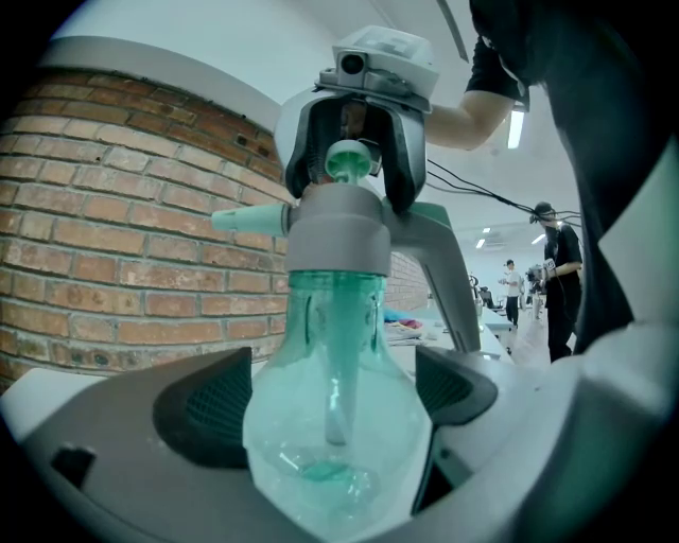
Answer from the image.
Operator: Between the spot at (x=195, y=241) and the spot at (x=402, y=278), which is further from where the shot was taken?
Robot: the spot at (x=402, y=278)
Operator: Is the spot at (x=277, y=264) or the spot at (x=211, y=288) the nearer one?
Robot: the spot at (x=211, y=288)
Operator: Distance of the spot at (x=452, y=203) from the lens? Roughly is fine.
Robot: approximately 2182 mm
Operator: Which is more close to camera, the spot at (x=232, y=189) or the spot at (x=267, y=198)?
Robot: the spot at (x=232, y=189)
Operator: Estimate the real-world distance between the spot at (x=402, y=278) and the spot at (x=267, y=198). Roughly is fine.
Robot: approximately 1225 mm
